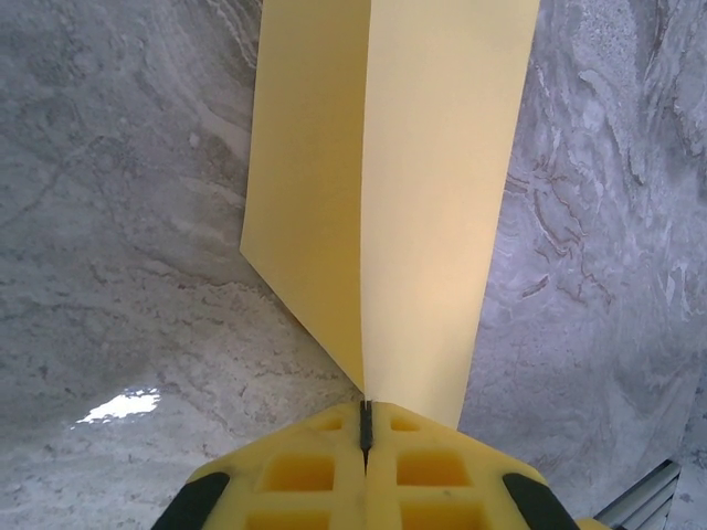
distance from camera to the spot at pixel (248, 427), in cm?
12.5 centimetres, roughly.
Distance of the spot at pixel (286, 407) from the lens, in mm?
Looks like 133 millimetres.
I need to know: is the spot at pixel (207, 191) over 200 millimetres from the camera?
nope
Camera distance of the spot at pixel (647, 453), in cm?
The depth is 44.3 centimetres.
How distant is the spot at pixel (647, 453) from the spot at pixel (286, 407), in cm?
Around 47.1 centimetres, point to point.
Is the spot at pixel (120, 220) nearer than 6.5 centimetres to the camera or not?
nope
